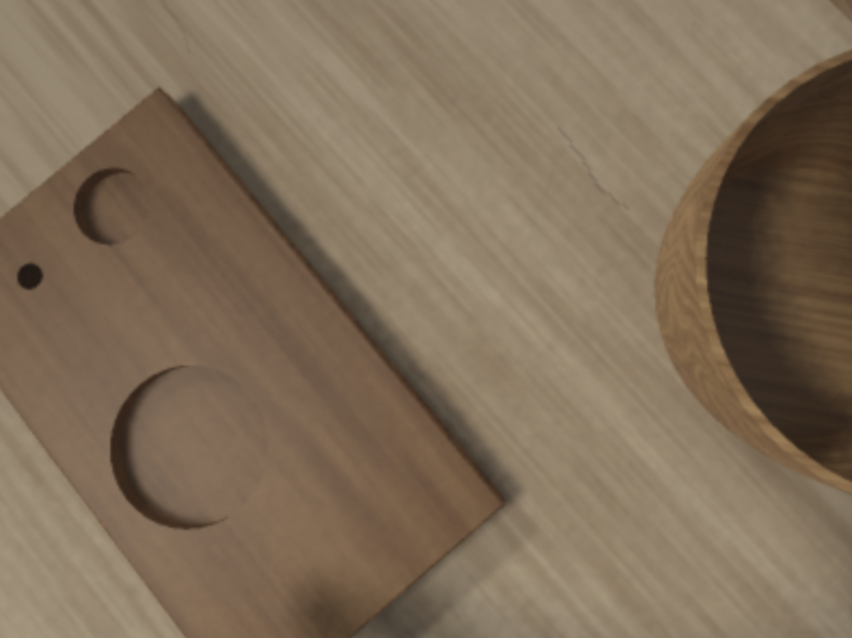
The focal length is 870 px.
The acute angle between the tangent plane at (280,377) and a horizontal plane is 0°.
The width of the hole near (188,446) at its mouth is 3 centimetres.
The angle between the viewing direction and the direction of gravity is 4°.
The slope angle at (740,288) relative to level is 0°.
